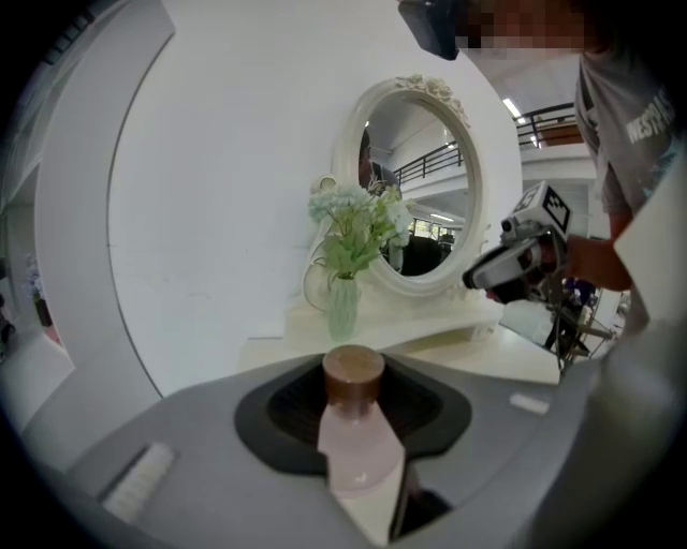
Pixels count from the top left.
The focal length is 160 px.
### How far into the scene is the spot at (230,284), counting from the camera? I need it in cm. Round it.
About 35 cm.

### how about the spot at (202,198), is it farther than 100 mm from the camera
Yes.

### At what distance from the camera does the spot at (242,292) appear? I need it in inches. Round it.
About 14 in.

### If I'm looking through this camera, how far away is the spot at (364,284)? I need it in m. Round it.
About 0.40 m.

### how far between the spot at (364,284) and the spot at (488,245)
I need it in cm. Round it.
About 59 cm.

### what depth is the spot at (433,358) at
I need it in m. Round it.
About 0.38 m.

